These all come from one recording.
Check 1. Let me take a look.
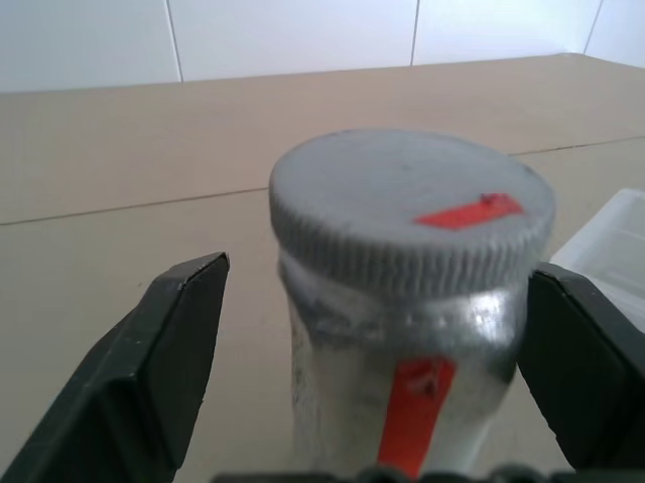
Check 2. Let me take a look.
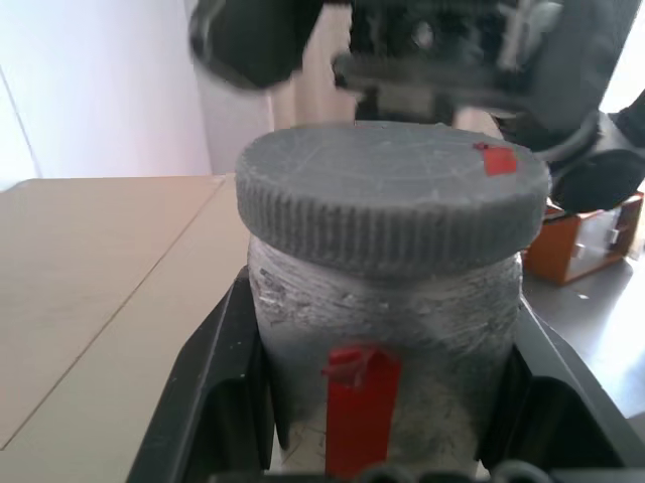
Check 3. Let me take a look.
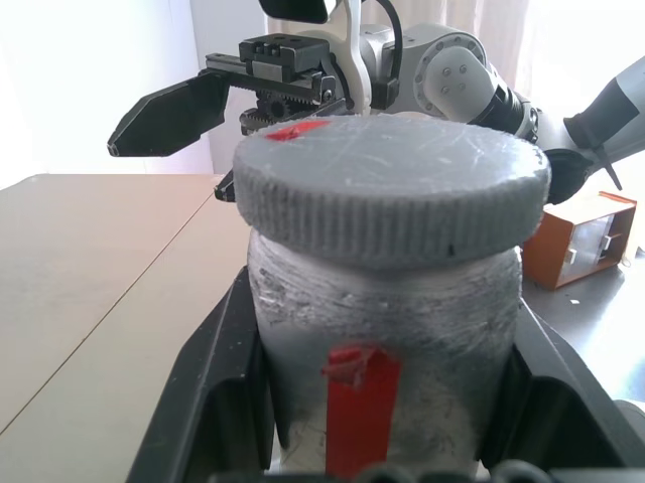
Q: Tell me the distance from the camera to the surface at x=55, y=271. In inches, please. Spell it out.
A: Seventeen inches
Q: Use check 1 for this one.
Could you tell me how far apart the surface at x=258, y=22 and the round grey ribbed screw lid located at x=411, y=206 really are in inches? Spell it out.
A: Twenty-five inches
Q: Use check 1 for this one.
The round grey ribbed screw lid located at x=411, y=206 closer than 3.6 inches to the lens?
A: Yep
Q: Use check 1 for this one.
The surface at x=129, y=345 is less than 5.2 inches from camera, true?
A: Yep
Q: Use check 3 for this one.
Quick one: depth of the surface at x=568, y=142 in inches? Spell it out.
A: Thirteen inches
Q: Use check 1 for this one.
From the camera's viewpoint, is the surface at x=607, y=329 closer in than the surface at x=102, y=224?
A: Yep
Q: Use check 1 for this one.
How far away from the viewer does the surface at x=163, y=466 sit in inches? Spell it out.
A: Three inches
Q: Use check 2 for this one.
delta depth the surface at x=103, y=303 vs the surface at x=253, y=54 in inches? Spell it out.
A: Eleven inches
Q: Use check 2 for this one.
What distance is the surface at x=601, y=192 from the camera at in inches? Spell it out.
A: Eleven inches
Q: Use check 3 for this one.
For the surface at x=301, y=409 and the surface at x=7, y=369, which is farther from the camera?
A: The surface at x=7, y=369
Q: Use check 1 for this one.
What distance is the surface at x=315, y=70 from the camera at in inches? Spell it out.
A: Twenty-six inches
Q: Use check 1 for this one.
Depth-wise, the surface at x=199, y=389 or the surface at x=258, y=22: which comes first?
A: The surface at x=199, y=389
